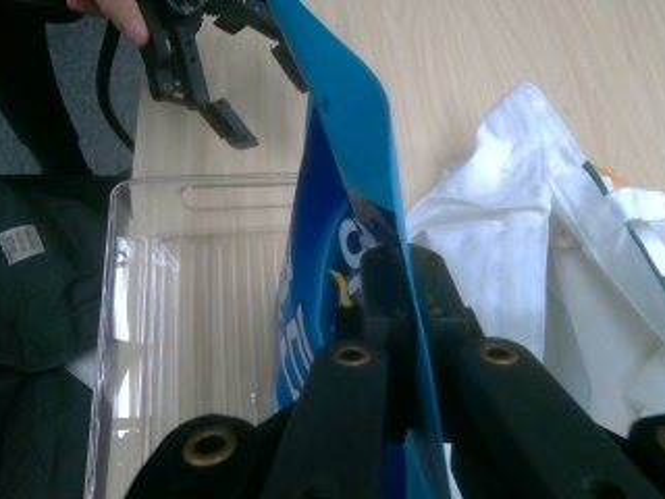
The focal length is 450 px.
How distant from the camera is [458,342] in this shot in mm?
76

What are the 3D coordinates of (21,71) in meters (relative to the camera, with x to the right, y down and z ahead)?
(-0.300, -0.172, 0.448)

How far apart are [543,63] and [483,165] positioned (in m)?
0.195

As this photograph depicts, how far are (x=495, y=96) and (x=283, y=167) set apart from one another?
0.215m

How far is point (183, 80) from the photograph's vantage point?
0.294 meters

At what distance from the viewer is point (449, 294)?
87 mm

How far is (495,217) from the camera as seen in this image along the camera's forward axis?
0.286 m

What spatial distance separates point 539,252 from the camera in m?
0.252

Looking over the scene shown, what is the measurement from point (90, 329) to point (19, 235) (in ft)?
0.360

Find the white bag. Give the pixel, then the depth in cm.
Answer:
[580,271], 33.4 cm

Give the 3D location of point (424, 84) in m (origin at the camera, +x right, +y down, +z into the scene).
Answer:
(0.088, -0.156, 0.422)

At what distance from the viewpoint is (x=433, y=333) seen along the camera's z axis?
0.079 metres

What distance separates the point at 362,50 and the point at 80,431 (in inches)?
16.47

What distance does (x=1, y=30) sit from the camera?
1.302 feet

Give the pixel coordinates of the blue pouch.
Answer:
(352, 136)

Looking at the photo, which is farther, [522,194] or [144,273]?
[144,273]

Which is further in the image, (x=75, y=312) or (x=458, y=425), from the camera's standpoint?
(x=75, y=312)

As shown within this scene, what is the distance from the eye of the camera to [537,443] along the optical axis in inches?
2.03
